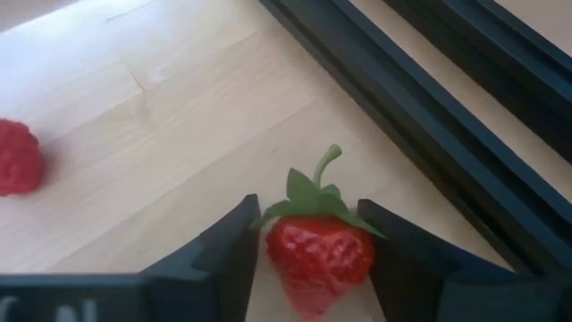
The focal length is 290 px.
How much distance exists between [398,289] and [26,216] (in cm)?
13.6

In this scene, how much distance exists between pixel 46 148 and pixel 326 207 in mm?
120

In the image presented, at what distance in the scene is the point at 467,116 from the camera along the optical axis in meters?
0.114

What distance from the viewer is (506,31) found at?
129 mm

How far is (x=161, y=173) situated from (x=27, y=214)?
0.052 meters

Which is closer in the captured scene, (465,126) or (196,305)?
(196,305)

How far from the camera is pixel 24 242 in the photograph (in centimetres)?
10.9

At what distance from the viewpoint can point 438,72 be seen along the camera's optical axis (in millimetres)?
139

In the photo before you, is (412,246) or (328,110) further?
(328,110)

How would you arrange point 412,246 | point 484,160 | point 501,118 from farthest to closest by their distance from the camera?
point 501,118
point 484,160
point 412,246

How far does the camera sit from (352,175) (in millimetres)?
123

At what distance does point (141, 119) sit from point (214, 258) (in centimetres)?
9.2

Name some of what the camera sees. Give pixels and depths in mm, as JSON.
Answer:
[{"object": "black frame rail", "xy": [420, 116], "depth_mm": 113}, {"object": "red raspberry", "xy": [14, 156], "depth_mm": 108}, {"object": "red strawberry", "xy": [319, 255], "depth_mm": 85}]

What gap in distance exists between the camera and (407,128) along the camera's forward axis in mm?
116

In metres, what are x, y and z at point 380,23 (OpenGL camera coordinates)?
(0.048, 0.071, -0.147)

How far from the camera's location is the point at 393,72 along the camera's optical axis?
0.399 feet

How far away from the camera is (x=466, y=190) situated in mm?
109

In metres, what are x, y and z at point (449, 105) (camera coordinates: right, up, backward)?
(0.065, 0.023, -0.115)
